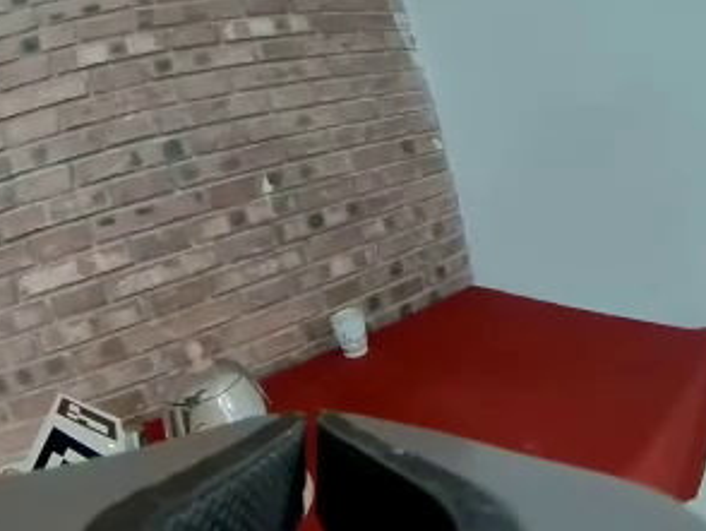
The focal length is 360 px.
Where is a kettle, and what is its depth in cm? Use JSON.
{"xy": [217, 395], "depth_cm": 36.6}
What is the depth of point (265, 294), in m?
0.78
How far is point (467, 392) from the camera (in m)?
0.53
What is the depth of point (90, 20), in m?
0.63
